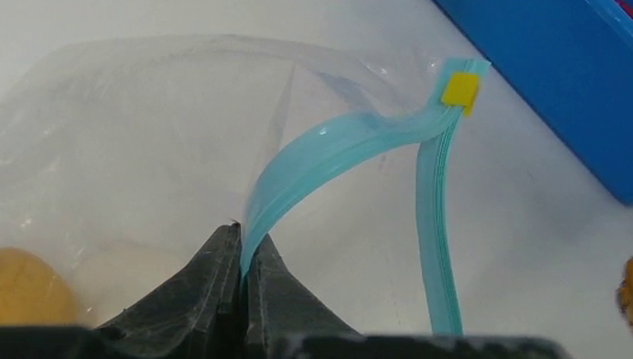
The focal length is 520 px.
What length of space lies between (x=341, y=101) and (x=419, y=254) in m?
0.135

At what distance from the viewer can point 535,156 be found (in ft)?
1.654

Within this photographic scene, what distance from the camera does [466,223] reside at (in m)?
0.436

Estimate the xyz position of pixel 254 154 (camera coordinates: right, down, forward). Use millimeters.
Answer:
(-46, -18, 375)

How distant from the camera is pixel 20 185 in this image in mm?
302

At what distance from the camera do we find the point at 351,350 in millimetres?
34

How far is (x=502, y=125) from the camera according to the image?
0.501m

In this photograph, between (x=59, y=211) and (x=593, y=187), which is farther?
(x=593, y=187)

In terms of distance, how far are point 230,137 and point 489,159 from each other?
23.9 centimetres

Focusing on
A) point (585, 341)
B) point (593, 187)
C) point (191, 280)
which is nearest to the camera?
point (191, 280)

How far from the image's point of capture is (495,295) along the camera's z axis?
1.377ft

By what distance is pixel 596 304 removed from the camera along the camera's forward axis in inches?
18.18

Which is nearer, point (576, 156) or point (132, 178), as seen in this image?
point (132, 178)

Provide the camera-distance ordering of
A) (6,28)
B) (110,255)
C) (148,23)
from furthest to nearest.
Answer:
(148,23) → (6,28) → (110,255)

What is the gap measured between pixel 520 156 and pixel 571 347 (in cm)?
16.8

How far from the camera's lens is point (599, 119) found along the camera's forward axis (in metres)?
0.485

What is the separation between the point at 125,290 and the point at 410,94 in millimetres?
290

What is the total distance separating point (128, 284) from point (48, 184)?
3.23 inches

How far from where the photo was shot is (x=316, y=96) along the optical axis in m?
0.418

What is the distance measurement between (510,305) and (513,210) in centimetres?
8.5

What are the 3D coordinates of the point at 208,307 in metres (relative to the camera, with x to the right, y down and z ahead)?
(-0.019, 0.022, 0.089)

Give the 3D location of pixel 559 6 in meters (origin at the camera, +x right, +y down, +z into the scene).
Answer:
(0.197, -0.142, 0.443)

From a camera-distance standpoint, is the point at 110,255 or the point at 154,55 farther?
the point at 154,55
